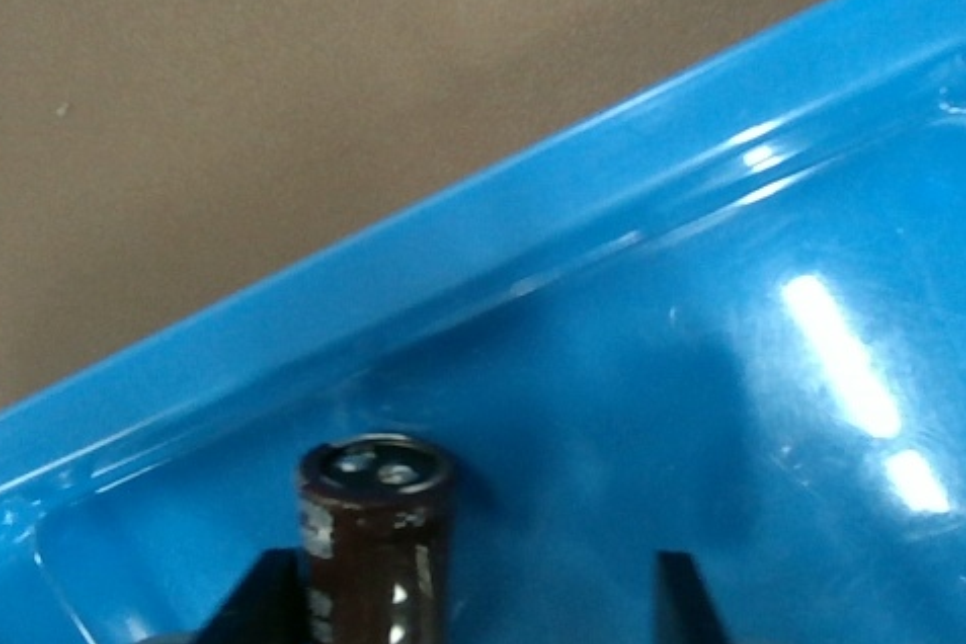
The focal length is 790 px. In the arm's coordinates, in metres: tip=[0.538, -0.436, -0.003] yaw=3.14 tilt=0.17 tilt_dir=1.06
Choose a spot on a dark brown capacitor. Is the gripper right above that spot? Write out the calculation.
Dark brown capacitor: at (373, 610)
Where the gripper would land: (480, 598)
Offset right in the image ≈ -0.013 m
Offset up in the image ≈ 0.019 m
Image right, in the arm's axes = (cos(yaw), sin(yaw)) = (cos(3.14), sin(3.14)) = (-1.000, 0.002)
Image up, in the arm's axes = (-sin(yaw), cos(yaw)) = (-0.002, -1.000)
Move = offset right * image right + offset up * image up = -0.013 * (-1.000, 0.002) + 0.019 * (-0.002, -1.000) = (0.013, -0.019) m
Target = tip + move = (0.538, -0.436) + (0.013, -0.019) = (0.551, -0.455) m
Length of the move = sqrt(0.013^2 + (-0.019)^2) = 0.023 m
Lined up (within 0.02 m)? 0.023 >= 0.02, so no
